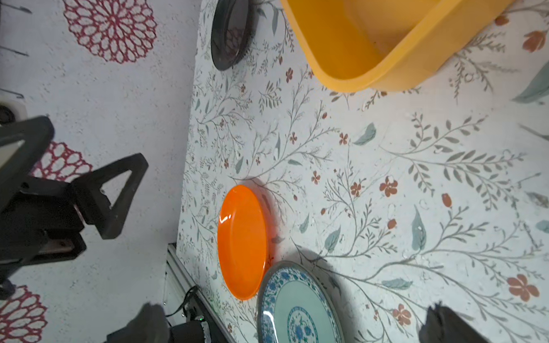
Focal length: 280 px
Who's farther from the camera here, pixel column 302, row 278 or pixel column 23, row 96?
=> Pixel column 23, row 96
the depth at pixel column 454, row 225?
=> 18.4 centimetres
Between pixel column 398, row 286 and pixel column 16, row 334, which is further from where the shot was taken?
=> Pixel column 16, row 334
I want to know how far pixel column 18, row 54 is from the camera.
=> 57.0 centimetres
Depth of pixel column 40, row 272 from the viewer?
=> 64.5 centimetres
